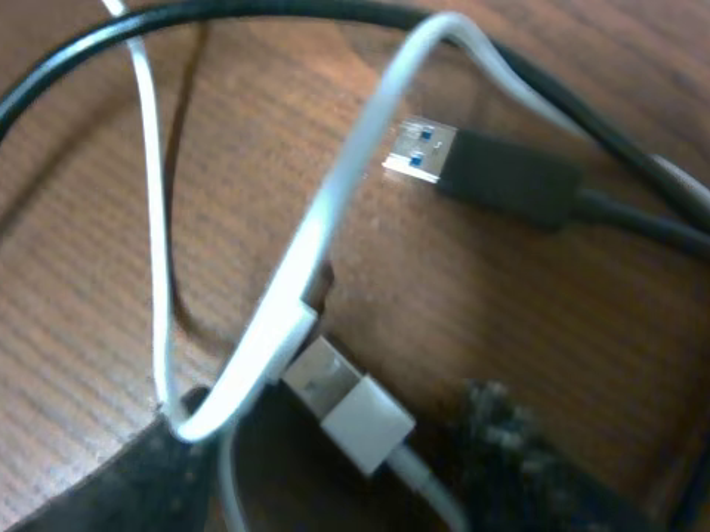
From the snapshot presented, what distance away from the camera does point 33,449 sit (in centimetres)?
9.6

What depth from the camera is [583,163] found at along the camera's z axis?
4.41 inches

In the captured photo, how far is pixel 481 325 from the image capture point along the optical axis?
104 millimetres

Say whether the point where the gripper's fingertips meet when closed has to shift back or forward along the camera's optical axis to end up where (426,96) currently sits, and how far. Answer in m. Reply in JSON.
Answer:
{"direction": "forward", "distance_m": 0.019}

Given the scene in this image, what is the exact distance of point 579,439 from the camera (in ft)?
0.33

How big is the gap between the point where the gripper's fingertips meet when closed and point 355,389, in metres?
0.01

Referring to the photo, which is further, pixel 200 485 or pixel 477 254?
pixel 477 254

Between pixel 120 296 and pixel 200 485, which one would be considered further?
pixel 120 296

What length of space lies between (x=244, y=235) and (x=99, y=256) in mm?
33

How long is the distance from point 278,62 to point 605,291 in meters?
0.09

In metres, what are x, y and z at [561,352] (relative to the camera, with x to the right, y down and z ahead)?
(0.043, 0.018, 0.103)

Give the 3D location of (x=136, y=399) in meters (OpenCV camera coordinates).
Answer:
(-0.046, 0.028, 0.098)

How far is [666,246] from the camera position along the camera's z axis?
0.11m

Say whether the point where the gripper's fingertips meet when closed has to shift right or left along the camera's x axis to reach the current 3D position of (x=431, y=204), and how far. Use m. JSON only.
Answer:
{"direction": "right", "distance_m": 0.022}

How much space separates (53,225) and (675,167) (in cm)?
14.2

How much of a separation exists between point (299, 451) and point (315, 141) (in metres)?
0.07

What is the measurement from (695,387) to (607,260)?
0.102ft

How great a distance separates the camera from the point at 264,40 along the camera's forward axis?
0.380 feet

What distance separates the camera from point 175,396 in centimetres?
9.7

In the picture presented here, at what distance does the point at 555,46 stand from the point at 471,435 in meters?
0.09

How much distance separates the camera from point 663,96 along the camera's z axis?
11.6cm

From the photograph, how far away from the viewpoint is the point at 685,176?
0.11m

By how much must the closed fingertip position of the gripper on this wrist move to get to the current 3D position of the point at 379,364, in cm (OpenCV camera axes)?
(1.0, -1.4, 0.7)

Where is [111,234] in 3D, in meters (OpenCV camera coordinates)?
(-0.055, -0.007, 0.105)

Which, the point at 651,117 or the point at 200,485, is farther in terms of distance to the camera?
the point at 651,117
